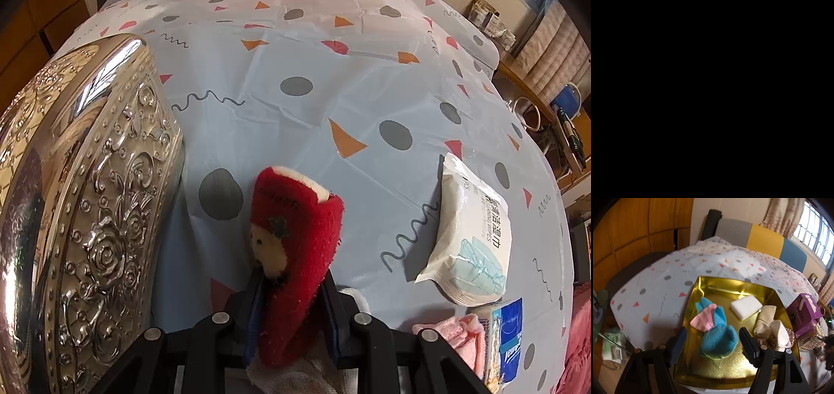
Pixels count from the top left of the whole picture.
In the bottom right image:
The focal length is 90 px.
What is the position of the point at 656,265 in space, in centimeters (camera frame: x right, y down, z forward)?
(-31.5, -21.5, 42.2)

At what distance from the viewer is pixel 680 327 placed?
0.213 metres

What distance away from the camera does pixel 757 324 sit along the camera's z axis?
213 mm

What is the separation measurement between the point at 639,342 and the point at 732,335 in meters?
0.226

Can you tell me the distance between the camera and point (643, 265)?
0.426m

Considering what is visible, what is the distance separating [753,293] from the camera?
1.023 ft

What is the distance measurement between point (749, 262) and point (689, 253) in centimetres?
40.3

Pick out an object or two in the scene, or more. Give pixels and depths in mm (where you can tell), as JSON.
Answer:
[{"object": "gold tin", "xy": [697, 291]}, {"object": "purple box", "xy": [804, 312]}, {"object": "white sponge", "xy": [746, 306], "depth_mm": 247}, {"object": "white cloth", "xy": [780, 336], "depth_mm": 144}, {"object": "beige cloth roll", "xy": [765, 320], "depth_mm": 219}]

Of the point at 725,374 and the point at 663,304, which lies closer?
the point at 725,374

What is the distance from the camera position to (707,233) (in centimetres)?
89.9

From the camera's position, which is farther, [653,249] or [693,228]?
[693,228]

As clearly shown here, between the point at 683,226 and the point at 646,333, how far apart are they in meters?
1.370

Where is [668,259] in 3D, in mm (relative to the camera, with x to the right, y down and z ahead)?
(-272, -266, 473)

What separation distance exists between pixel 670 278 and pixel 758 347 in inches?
14.50

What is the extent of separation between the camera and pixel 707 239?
88.2cm

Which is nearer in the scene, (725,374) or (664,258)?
(725,374)

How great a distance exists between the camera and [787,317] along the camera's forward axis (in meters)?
0.205

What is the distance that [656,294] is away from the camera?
0.276m
